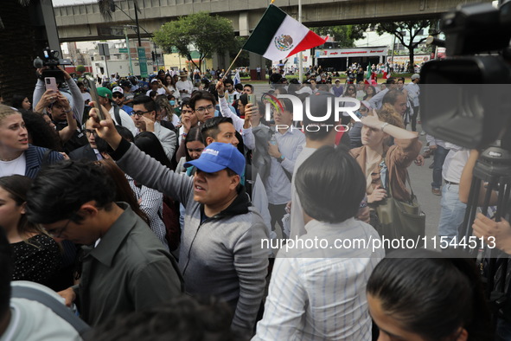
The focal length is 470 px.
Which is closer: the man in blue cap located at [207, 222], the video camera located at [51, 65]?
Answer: the man in blue cap
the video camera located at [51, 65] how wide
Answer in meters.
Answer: 0.22 metres
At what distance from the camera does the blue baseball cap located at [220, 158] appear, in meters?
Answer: 1.90 metres
